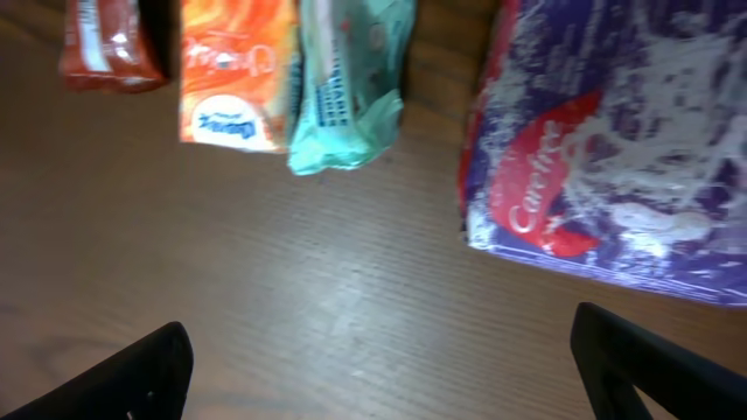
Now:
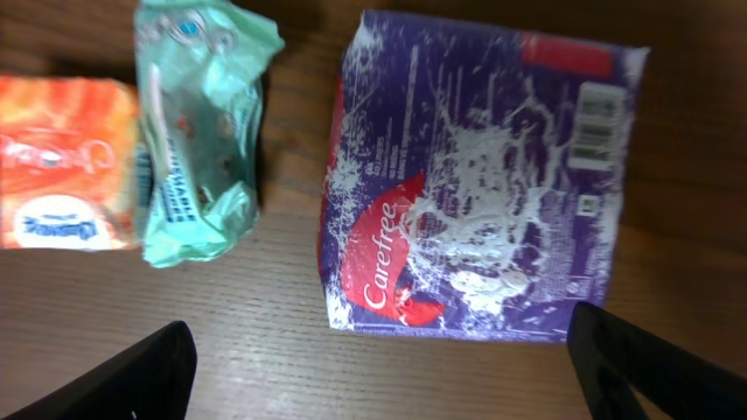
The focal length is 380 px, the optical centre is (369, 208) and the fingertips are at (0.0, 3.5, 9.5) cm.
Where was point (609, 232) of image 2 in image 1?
out of view
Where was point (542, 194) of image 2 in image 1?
out of view
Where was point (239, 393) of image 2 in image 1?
[357, 304]
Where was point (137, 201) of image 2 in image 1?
[288, 108]
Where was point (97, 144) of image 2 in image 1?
[261, 48]
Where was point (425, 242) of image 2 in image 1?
[590, 166]
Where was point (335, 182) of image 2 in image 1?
[495, 95]
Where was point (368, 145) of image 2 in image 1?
[541, 54]
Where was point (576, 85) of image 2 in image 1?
out of view
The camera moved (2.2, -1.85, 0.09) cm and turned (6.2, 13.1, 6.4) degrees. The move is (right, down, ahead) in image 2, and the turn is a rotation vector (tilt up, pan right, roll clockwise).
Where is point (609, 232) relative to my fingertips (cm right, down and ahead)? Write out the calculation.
Match in image 1: out of view, so can't triangulate
Depth by eye ≈ 15.2 cm
Right of the camera = (x - centre x) * depth / focal length = (609 - 369) * 15.2 / 380 = 9.6 cm
Down from the camera = (y - centre y) * depth / focal length = (232 - 208) * 15.2 / 380 = 1.0 cm
From the fingertips = (right, down, depth) - fingertips = (9.6, 1.0, 15.2) - (0.0, 3.5, 9.5) = (9.6, -2.5, 5.7) cm
If I closed now, would that point be between the fingertips? no
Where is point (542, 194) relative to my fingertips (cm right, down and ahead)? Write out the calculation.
Match in image 1: out of view, so can't triangulate
Depth by eye ≈ 14.4 cm
Right of the camera = (x - centre x) * depth / focal length = (542 - 369) * 14.4 / 380 = 6.6 cm
Down from the camera = (y - centre y) * depth / focal length = (194 - 208) * 14.4 / 380 = -0.5 cm
From the fingertips = (right, down, depth) - fingertips = (6.6, -0.5, 14.4) - (0.0, 3.5, 9.5) = (6.6, -4.0, 4.9) cm
If I closed now, would that point be between the fingertips? no
